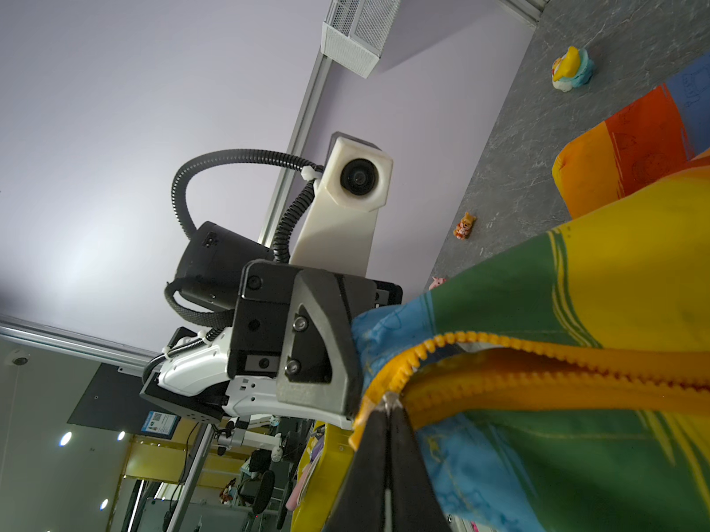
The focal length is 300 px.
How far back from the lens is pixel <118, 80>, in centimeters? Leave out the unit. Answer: 61.0
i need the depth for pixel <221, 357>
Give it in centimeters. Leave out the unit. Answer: 35.2
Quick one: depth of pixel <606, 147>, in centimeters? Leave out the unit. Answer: 29.1
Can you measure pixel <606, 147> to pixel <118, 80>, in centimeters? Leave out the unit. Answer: 81.6
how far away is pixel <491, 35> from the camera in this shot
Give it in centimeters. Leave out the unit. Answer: 60.6
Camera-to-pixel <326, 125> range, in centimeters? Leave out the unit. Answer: 63.9
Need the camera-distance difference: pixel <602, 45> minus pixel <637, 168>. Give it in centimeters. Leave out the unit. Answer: 10.8
